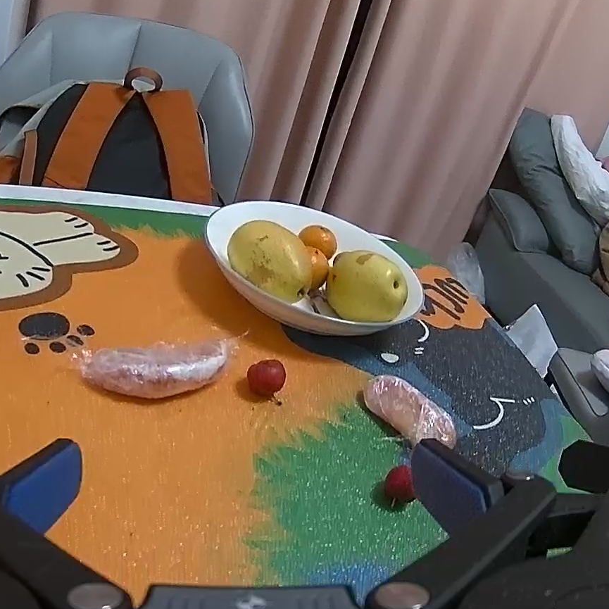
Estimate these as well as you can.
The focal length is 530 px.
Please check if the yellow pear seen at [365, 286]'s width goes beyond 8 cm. No.
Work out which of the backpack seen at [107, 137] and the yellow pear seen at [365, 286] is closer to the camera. yellow pear
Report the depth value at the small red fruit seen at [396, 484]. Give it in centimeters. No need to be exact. 29
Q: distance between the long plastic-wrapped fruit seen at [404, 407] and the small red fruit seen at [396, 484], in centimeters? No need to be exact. 7
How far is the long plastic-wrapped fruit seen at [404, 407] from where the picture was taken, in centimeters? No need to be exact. 35
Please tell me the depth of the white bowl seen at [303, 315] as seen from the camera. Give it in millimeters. 384
